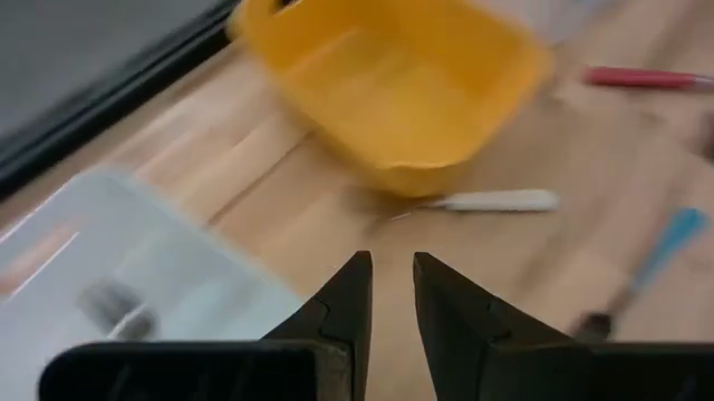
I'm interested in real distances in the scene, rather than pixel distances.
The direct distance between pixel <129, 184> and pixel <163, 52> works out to 5 inches.
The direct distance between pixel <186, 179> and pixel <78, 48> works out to 8 inches.
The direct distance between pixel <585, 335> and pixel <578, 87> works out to 9 inches.
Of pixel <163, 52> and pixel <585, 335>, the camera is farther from pixel <163, 52>.
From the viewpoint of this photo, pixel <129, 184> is 12 inches away.
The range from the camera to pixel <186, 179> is 12 inches.
